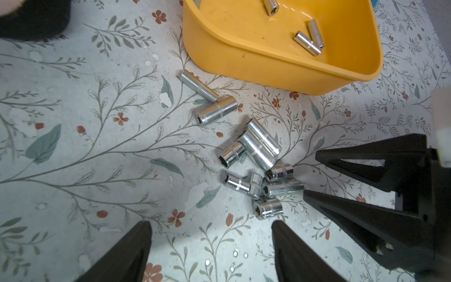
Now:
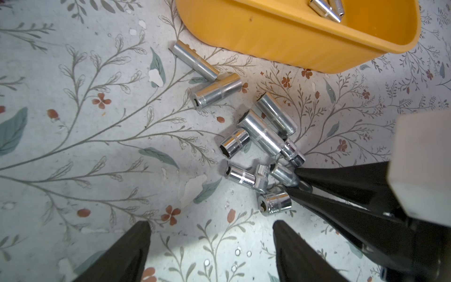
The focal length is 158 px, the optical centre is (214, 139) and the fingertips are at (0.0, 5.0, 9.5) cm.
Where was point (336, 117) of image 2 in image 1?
[322, 133]
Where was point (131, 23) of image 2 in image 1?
[146, 56]
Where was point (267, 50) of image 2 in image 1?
[258, 77]
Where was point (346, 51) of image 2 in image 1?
[323, 79]
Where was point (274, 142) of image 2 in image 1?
[267, 157]
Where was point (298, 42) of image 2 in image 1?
[283, 72]
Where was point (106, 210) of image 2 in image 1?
[121, 212]
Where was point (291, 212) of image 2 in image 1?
[283, 217]
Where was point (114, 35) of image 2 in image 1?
[132, 66]
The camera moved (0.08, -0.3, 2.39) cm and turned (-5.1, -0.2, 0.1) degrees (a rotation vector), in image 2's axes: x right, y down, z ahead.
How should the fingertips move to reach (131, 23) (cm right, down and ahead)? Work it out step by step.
Match in image 1: (146, 56)
Lens distortion: small
With the camera's turn undone = (146, 56) rotated by (5.1, 0.2, -0.1) degrees = (143, 37)
Disparity in y = 37 - 23 = 14 px
Pixels from centre = 37 - 139 = -102 px
Depth = (focal length * move down - pixels from centre * move ahead) / disparity = (158 * (-0.3) - (-102) * 2.39) / 14 = (-47.4 - (-243.78)) / 14 = 196.38 / 14 = 14.0 cm
Right of the camera: about -7.3 cm
Down from the camera: about -9.6 cm
Offset = (right, down, depth) - fingertips = (-7.3, -9.6, 14.0) - (0.0, 5.0, 9.5) = (-7.3, -14.6, 4.5) cm
Between the fingers? no
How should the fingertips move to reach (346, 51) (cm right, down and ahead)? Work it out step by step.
Match in image 1: (323, 79)
Lens distortion: small
With the camera's turn undone = (323, 79) rotated by (5.1, 0.2, -0.1) degrees = (328, 62)
Disparity in x = 328 - 346 = -18 px
Pixels from centre = 328 - 214 = 114 px
Depth = (focal length * move right - pixels from centre * move ahead) / disparity = (158 * 0.08 - 114 * 2.39) / (-18) = (12.64 - 272.46) / (-18) = -259.82 / (-18) = 14.4 cm
Right of the camera: about 12.1 cm
Down from the camera: about -7.6 cm
Offset = (right, down, depth) - fingertips = (12.1, -7.6, 14.4) - (0.0, 5.0, 9.5) = (12.1, -12.6, 4.9) cm
Between the fingers? no
